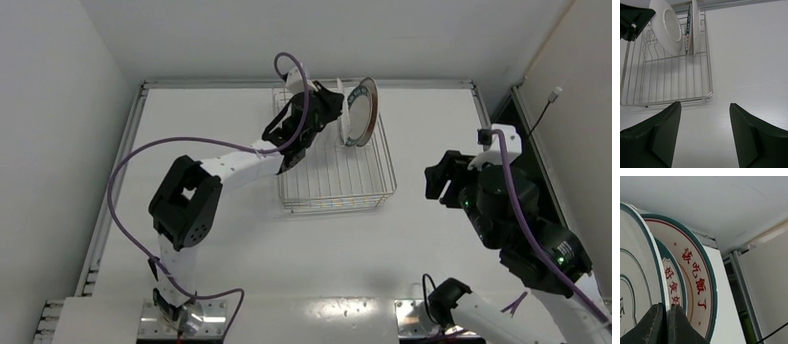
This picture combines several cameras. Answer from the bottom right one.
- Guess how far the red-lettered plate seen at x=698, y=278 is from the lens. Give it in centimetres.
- 25.9 cm.
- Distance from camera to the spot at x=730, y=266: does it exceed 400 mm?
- yep
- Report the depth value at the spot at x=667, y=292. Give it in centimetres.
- Around 15.0 cm.
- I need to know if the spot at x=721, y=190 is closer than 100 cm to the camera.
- yep
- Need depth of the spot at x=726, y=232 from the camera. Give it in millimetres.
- 828 mm, roughly.
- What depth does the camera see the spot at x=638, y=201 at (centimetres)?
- The spot at x=638, y=201 sits about 57.8 cm away.
